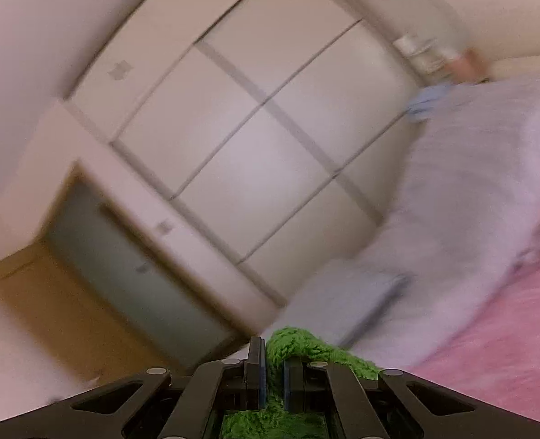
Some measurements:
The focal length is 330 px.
At what distance from the camera does the spot at (263, 286) appear in m?
2.13 metres.
Checking: how far is the spot at (222, 303) from my camera right now in m?
2.14 metres.
Is the spot at (64, 386) nearer the camera than the spot at (29, 237), or is it the reverse?
The spot at (64, 386).
how far is the spot at (64, 386) from the spot at (313, 153) in real life
[m]
2.08 metres.
Compute the depth of the spot at (313, 153) in camera coordinates. [m]
1.86 metres.
Report the point-to-point distance between the spot at (239, 162) and the spot at (263, 286). [m]
0.79 metres.
I'd like the distance from the camera to the spot at (187, 1). [m]
1.67 metres.
I need the actual distance from the spot at (29, 237) to the spot at (187, 1), not the on-screen one. [m]
2.02 metres.
